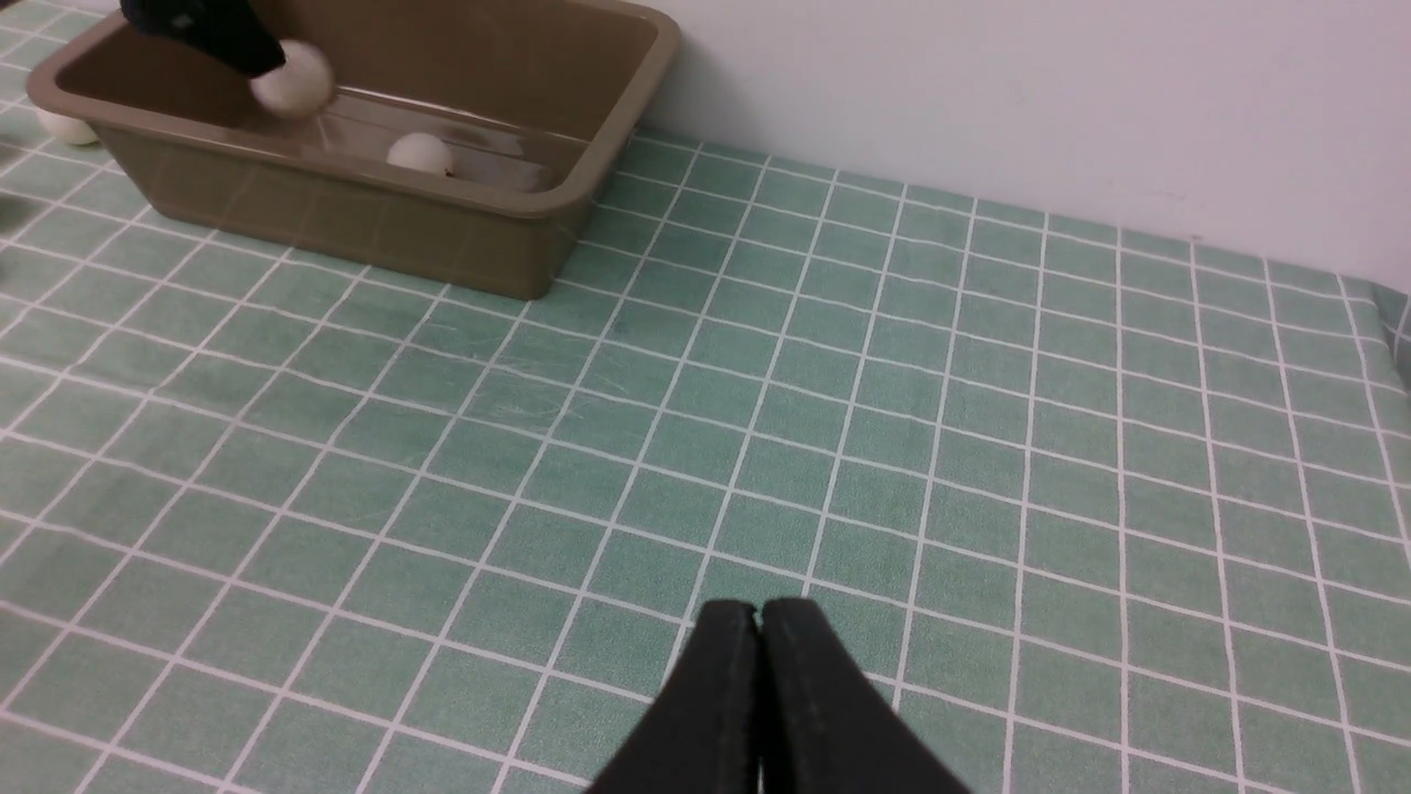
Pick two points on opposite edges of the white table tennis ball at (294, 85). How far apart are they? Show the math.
True size ≈ 4.3 cm
Opposite edges: (273, 114), (320, 50)
Size in the image = √((320 − 273)² + (114 − 50)²) = 79 px
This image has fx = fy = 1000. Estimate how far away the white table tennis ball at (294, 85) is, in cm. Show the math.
Depth = focal length × true size / size in the image = 1000 × 4.3 / 79 = 54.4 cm
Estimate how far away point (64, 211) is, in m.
0.597
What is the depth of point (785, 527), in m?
0.487
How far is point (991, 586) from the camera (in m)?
0.474
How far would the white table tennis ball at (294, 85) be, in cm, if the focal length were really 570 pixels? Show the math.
Depth = focal length × true size / size in the image = 570 × 4.3 / 79 = 31.0 cm
